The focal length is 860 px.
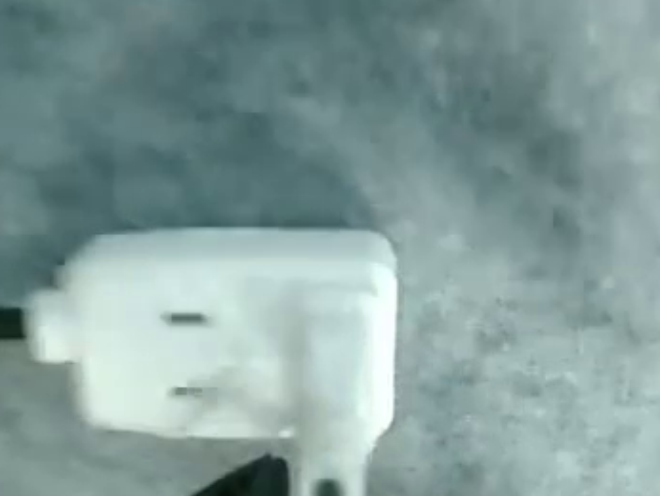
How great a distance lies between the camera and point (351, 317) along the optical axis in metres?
0.12

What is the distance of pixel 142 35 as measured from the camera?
0.13 meters

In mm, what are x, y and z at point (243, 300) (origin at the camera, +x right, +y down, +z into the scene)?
(-13, 8, 126)

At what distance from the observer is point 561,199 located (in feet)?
0.44

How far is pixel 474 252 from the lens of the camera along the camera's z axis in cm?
13.9

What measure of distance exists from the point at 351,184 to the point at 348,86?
0.01 metres

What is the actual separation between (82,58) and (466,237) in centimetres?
6.3

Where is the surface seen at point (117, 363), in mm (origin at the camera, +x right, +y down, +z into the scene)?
(-32, 18, 132)

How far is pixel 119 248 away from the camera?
0.13m

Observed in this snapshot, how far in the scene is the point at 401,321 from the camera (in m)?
0.14

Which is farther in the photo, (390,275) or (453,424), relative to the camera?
(453,424)

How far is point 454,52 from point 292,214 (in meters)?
0.04

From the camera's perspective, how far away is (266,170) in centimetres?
13.4

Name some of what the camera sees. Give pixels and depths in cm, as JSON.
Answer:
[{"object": "white socket block", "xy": [227, 336], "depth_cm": 12.8}, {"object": "grey carpet", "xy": [645, 98], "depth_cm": 12.7}]

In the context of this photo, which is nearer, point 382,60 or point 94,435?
point 382,60

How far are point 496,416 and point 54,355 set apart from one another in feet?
0.25

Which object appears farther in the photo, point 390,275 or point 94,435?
point 94,435

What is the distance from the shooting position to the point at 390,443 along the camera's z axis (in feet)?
0.51
